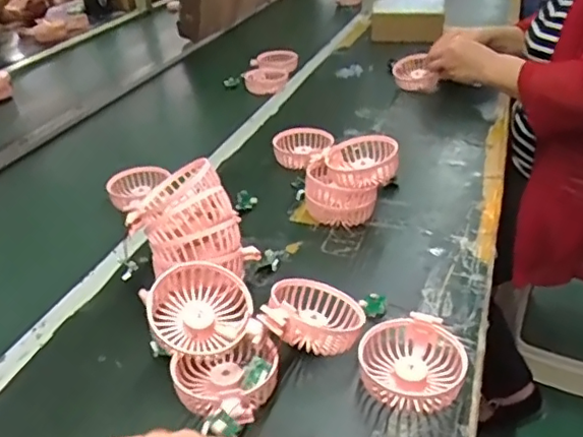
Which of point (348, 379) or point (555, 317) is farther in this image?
point (555, 317)

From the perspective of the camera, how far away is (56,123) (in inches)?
46.94

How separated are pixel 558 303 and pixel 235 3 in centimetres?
117.8

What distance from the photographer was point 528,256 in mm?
1082

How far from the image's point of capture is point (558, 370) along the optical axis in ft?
4.014

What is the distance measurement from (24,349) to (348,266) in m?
0.345

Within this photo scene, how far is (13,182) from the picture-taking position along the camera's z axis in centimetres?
138.6

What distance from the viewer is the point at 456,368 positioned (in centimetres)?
50.8

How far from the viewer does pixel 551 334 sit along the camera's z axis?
5.073 ft

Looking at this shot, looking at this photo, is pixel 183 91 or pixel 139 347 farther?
pixel 183 91

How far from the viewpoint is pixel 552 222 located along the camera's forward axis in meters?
1.031

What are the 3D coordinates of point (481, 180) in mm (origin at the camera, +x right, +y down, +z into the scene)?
(270, -54, 825)

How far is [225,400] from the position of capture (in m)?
0.456

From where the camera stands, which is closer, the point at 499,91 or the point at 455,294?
the point at 455,294

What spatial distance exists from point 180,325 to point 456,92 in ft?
2.532

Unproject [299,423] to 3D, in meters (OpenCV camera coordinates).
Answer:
(0.007, 0.173, 0.491)

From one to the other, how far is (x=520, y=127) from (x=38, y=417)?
973mm

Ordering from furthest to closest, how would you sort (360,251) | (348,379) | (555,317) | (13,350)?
1. (555,317)
2. (360,251)
3. (13,350)
4. (348,379)

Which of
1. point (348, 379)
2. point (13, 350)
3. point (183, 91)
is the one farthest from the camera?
point (183, 91)

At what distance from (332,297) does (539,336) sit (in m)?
1.175

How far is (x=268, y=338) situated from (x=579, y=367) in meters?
0.952

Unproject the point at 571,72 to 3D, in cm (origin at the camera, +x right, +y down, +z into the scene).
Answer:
(44.8, -23.4, 93.1)

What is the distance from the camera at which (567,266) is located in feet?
3.484
